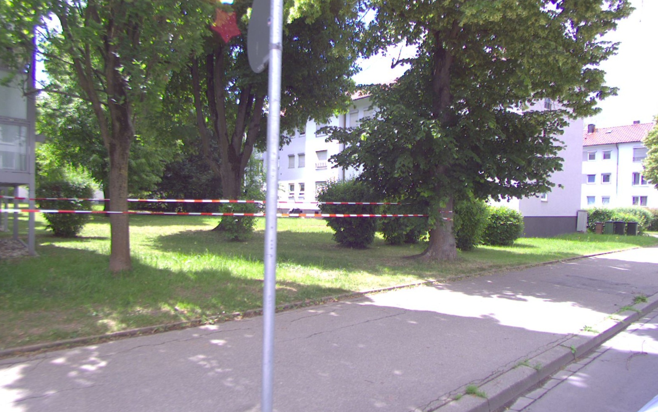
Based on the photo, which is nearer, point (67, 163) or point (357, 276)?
point (357, 276)

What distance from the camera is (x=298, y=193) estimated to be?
38.0 metres

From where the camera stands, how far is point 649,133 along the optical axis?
42.7 metres

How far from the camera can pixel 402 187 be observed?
11.2 m

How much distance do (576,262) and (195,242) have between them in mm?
11177

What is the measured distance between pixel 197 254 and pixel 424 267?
17.7ft

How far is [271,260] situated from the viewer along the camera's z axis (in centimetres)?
930

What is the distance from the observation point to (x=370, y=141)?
1057 centimetres

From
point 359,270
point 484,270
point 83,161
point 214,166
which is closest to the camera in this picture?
point 359,270

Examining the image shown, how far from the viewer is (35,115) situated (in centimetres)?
1951

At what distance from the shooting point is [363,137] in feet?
35.1

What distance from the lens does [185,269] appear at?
690 cm

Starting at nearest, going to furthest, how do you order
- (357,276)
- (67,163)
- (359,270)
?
1. (357,276)
2. (359,270)
3. (67,163)

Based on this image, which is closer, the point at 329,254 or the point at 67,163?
the point at 329,254

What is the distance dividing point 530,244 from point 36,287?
1717 centimetres

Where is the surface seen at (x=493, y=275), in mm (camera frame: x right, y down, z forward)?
(3546, 1447, 9196)

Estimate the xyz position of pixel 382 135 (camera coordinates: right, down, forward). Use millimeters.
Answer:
(1244, -1569, 9774)

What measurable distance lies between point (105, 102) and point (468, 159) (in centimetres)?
824

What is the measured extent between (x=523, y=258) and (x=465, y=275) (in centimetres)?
405

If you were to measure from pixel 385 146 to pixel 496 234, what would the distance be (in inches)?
377

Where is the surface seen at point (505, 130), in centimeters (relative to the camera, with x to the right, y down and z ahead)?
(430, -176, 1045)

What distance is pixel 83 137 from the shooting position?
2111cm

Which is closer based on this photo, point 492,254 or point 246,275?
point 246,275
